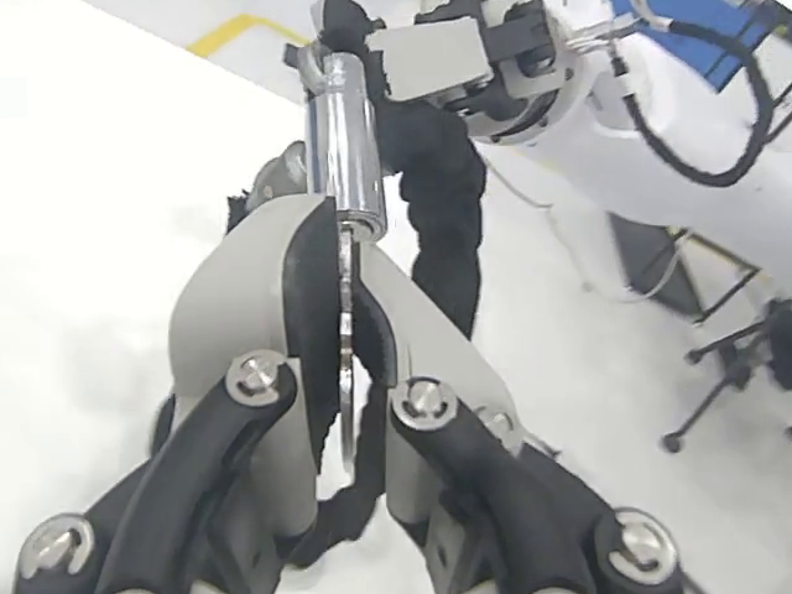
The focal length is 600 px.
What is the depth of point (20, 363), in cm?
32.6
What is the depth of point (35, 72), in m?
0.526
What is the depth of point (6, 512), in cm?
26.9
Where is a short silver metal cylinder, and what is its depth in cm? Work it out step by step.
Position in the image: (342, 140)
Edge pixels: (307, 151), (376, 144)
Apparent size = √((376 - 307)² + (151 - 144)²) = 69 px
Physical size ≈ 1.7 cm
Depth = focal length · physical size / apparent size = 600 · 1.7 / 69 = 14.8 cm
